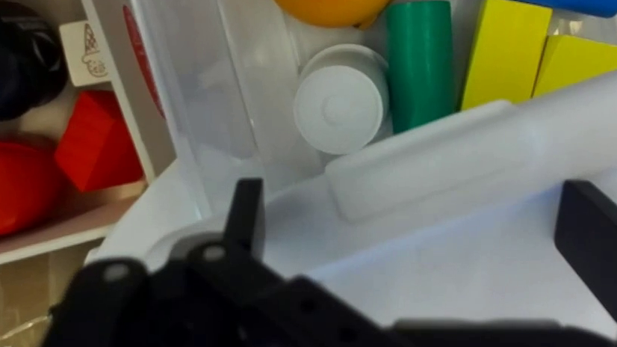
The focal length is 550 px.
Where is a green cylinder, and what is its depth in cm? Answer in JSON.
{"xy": [419, 19], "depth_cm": 23.2}
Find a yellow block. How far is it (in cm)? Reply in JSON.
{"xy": [512, 22], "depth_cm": 24.0}
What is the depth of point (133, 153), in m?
0.26
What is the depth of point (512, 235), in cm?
16.1
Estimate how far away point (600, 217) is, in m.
0.14
